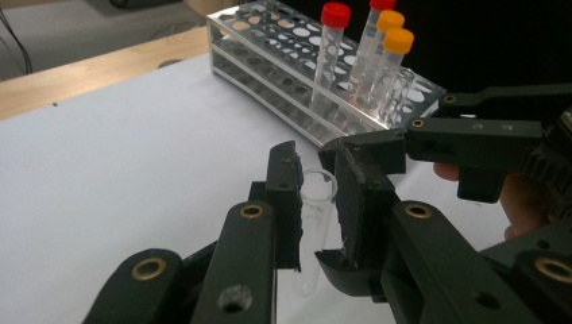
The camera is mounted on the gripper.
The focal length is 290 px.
> In this picture, how far from the camera is the red cap at <335, 15> (mm)?
The camera sees the red cap at <335, 15> at a depth of 218 millimeters.
> Tell me how far into the scene the orange cap at <397, 41> sits, measured from the camera. Use mm.
The picture puts the orange cap at <397, 41> at a depth of 221 millimeters.
> Estimate the camera's range to pixel <447, 110>. Use mm.
Judging by eye, pixel <447, 110> is 144 millimeters from the camera.
> Give the depth of pixel <123, 46> relative to the camera. Use mm.
The scene depth at pixel <123, 46> is 1614 millimeters.
> What distance separates the orange cap at <397, 41> from the red cap at <335, 15> (mm)?
The vector from the orange cap at <397, 41> to the red cap at <335, 15> has a length of 51 millimeters.
> Does pixel <89, 240> lie farther from the camera than pixel <278, 135>? Answer yes or no.
no
> Tell me if pixel <348, 245> is nearer to the camera than 50 millimeters. Answer yes or no.
no
> Which object has the greater depth, pixel <490, 301> or pixel <131, 118>?
Comparing pixel <490, 301> with pixel <131, 118>, the object at greater depth is pixel <131, 118>.
